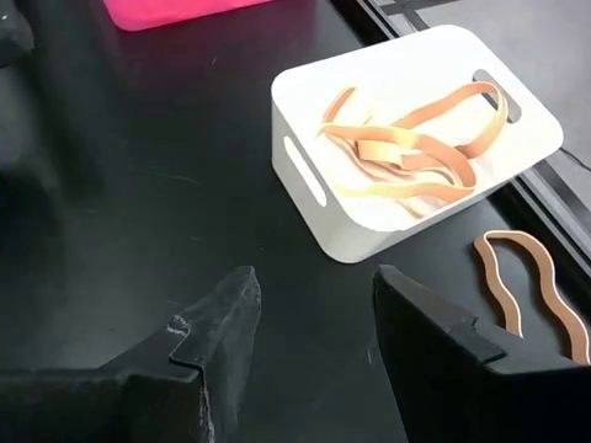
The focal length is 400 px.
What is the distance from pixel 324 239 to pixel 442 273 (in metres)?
0.104

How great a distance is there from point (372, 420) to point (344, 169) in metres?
0.193

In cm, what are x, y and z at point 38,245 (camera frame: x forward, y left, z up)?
(28.2, 18.6, -1.7)

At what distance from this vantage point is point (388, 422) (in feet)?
0.887

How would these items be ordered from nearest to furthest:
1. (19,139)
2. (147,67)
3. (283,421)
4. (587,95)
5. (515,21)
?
(283,421) < (19,139) < (147,67) < (587,95) < (515,21)

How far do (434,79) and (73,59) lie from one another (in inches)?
13.09

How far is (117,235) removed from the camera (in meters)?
0.295

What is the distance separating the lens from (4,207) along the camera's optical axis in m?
0.290

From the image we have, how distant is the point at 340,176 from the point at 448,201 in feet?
0.294

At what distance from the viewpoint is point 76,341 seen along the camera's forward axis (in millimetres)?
259

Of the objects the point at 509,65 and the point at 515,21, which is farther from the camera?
the point at 515,21

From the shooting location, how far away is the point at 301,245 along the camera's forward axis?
12.49 inches

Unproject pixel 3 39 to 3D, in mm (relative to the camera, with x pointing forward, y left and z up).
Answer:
(227, 172, 107)

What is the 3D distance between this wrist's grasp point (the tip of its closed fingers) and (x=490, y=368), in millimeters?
55

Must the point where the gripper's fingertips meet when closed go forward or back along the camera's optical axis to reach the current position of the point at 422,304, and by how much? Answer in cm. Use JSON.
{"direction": "back", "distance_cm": 2.9}

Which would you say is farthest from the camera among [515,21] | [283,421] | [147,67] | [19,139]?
[515,21]

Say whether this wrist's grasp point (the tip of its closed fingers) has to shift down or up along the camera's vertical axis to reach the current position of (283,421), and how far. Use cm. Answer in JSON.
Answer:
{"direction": "down", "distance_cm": 11.2}

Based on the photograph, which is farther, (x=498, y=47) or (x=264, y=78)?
(x=498, y=47)

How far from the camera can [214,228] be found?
1.021ft

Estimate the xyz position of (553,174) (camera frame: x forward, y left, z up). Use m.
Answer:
(1.569, -1.000, 0.184)

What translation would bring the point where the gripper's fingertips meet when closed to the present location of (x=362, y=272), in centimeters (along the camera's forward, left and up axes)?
(20.6, -4.5, -2.2)

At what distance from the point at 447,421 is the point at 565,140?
1.961 m

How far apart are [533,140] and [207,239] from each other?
269 millimetres

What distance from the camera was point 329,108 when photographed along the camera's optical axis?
0.335 meters

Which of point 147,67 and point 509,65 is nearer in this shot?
point 147,67

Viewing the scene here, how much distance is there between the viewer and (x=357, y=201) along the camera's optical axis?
333 millimetres

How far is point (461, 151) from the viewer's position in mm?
357
